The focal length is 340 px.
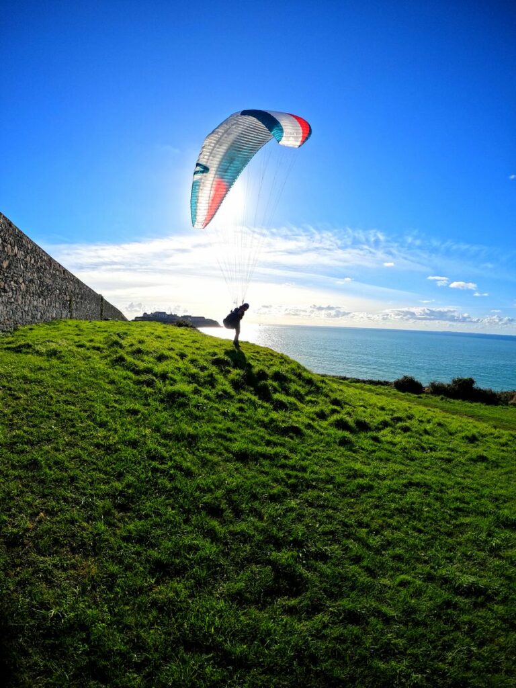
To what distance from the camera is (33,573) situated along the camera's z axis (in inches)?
171

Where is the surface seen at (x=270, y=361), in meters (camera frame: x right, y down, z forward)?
(0.54, 0.77, 14.66)

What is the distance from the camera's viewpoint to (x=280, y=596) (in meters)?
4.66

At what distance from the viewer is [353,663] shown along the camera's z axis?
395cm

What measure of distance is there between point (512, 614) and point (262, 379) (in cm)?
901

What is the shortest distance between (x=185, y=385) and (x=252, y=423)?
2.41 meters

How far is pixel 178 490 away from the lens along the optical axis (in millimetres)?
6266

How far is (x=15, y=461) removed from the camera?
236 inches

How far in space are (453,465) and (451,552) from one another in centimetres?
449

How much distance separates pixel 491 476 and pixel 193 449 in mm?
8429

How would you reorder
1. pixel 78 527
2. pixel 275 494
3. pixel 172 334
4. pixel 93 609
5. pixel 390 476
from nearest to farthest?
pixel 93 609
pixel 78 527
pixel 275 494
pixel 390 476
pixel 172 334

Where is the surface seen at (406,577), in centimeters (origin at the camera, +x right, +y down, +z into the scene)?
(230, 362, 523)

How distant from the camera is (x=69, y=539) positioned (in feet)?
16.0

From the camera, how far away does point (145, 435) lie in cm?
760

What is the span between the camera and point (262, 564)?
201 inches

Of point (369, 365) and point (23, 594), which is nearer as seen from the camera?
point (23, 594)

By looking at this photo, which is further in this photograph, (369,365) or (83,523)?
(369,365)

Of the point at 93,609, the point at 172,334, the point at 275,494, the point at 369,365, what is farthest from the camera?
the point at 369,365

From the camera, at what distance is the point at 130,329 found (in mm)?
16172

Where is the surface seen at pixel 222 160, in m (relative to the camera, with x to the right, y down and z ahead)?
(-1.28, -6.56, 12.05)

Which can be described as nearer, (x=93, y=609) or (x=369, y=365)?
(x=93, y=609)

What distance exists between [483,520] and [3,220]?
57.8 feet

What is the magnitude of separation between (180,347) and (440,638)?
37.7ft
